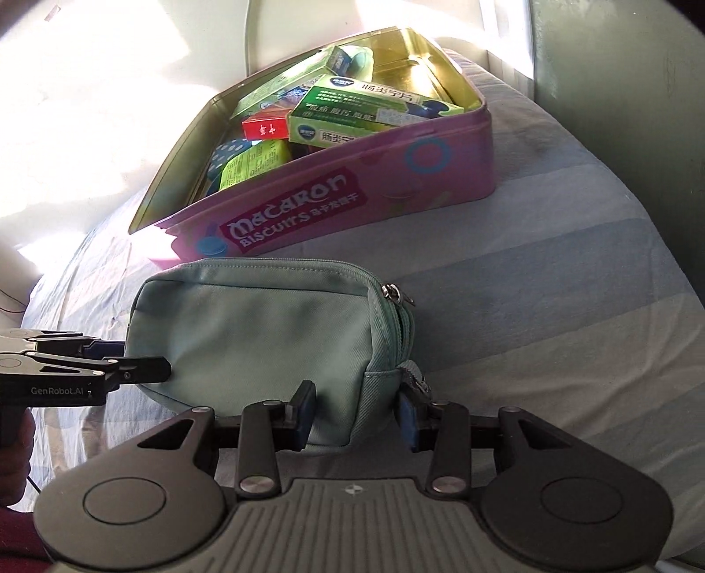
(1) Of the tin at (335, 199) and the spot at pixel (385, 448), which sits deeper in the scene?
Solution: The tin at (335, 199)
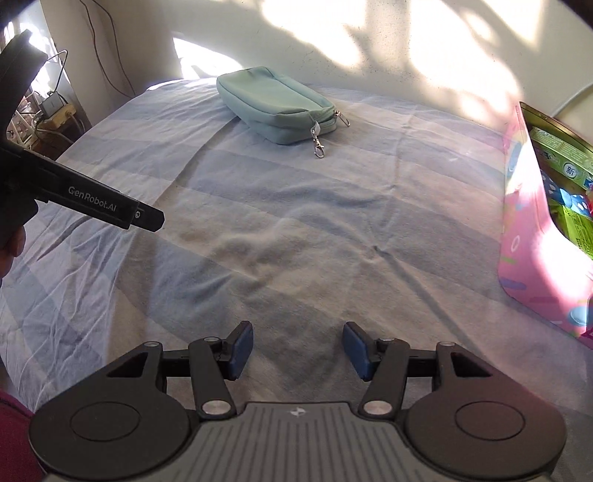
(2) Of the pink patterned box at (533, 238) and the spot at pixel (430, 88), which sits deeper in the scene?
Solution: The spot at pixel (430, 88)
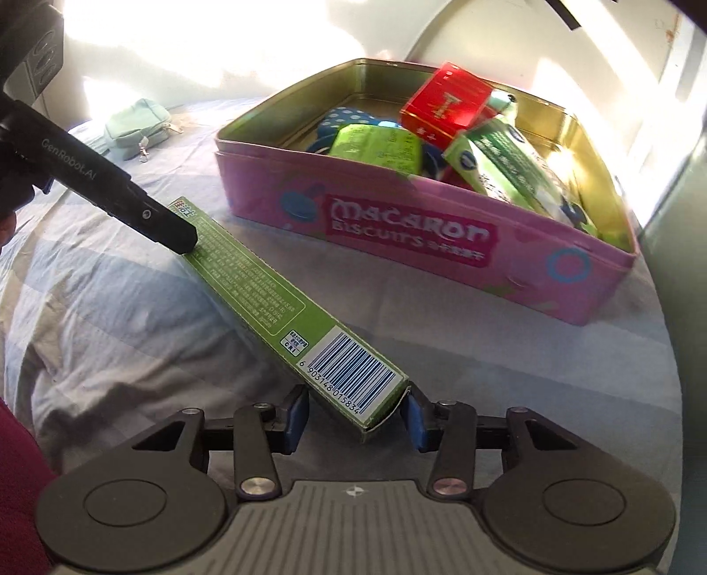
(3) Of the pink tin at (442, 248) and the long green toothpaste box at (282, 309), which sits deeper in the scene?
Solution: The pink tin
